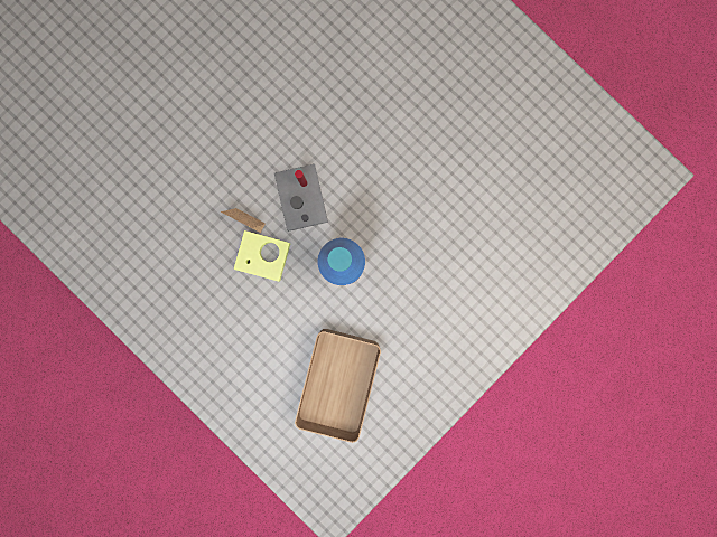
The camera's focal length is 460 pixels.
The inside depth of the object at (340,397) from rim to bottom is 5 centimetres.
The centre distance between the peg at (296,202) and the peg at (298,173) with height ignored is 4 centimetres.
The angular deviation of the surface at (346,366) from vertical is 90°.
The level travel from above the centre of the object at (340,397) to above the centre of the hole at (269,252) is 25 centimetres.
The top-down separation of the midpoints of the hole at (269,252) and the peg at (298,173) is 13 centimetres.
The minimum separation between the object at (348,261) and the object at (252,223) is 12 centimetres.
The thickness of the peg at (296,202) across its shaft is 2 centimetres.
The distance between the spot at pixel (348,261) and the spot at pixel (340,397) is 31 centimetres.
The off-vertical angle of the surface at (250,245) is 90°.
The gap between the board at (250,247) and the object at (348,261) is 6 centimetres.
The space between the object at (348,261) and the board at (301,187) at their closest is 5 centimetres.
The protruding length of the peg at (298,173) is 7 centimetres.
